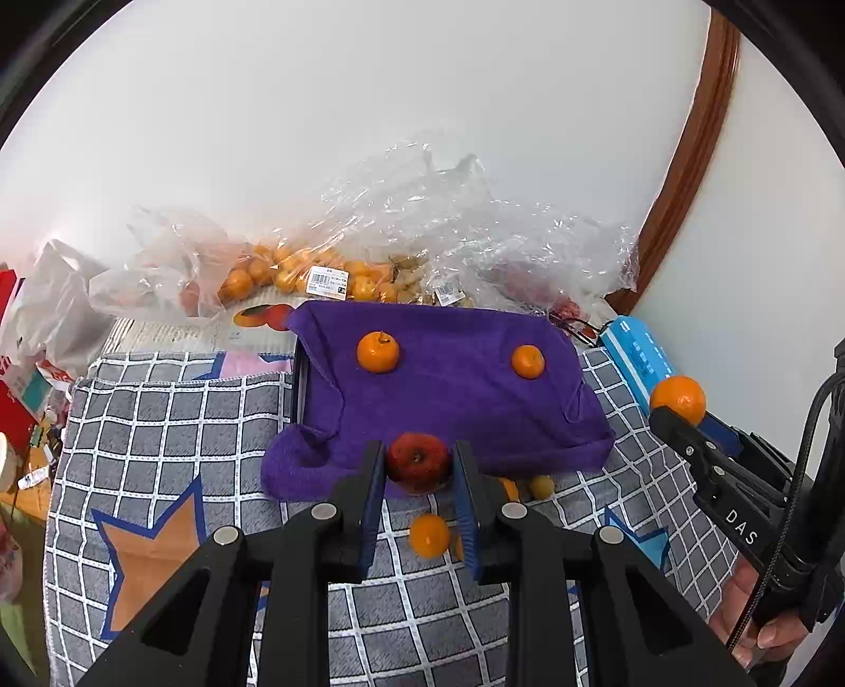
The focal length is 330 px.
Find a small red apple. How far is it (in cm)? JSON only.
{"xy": [418, 461], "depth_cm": 10.8}
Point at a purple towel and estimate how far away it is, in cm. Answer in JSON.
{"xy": [465, 391], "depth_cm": 35.1}
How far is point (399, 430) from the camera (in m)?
0.302
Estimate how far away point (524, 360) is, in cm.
37.3
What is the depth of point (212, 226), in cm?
28.7
